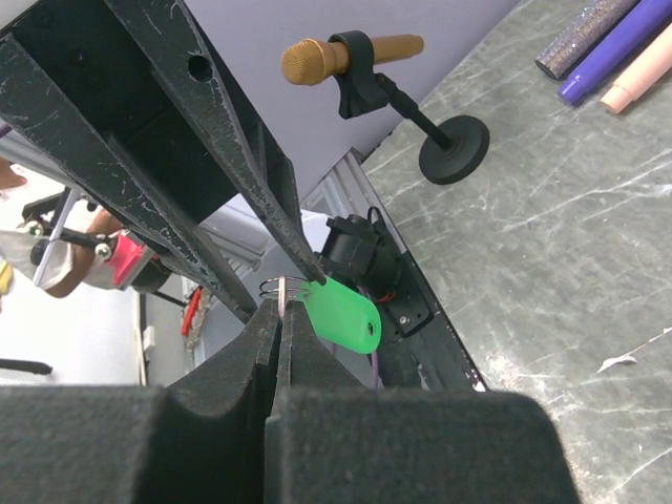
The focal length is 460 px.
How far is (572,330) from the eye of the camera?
1.600 ft

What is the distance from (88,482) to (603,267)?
1.796ft

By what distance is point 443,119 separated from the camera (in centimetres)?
73.7

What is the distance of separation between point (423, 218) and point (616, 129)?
257 mm

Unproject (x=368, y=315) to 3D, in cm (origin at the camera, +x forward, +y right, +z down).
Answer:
(17.6, 1.2, 2.4)

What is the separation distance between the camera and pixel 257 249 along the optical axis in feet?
3.132

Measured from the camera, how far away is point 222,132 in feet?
0.486

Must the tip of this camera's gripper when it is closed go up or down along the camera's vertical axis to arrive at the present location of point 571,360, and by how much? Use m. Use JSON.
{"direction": "down", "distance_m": 0.092}

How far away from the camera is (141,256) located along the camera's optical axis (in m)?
1.384

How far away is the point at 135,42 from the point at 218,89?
34 millimetres

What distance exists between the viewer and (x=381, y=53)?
1.856ft

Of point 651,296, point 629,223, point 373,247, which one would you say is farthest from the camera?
point 373,247

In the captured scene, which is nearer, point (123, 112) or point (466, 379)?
point (123, 112)

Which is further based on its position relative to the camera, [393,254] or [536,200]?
[393,254]

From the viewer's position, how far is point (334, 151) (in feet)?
2.852

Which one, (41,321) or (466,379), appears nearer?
(466,379)

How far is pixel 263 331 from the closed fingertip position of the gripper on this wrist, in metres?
0.039

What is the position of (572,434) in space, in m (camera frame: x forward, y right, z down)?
(0.452, 0.226, 0.174)

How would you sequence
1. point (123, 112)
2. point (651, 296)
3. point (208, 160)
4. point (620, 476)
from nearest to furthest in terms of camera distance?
point (123, 112) → point (208, 160) → point (620, 476) → point (651, 296)

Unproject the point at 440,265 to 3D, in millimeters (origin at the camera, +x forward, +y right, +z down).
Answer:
(633, 141, 18)

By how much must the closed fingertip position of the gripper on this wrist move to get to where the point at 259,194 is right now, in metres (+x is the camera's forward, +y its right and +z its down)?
(0.000, -0.008, -0.037)

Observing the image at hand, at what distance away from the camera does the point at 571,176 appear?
1.815ft

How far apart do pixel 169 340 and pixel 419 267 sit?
8.095 feet

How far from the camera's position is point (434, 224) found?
0.668m

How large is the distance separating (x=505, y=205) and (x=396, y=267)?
165mm

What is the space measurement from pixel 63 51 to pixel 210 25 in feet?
1.903

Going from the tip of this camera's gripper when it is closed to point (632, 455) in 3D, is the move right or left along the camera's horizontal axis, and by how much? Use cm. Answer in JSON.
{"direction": "right", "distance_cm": 27.5}
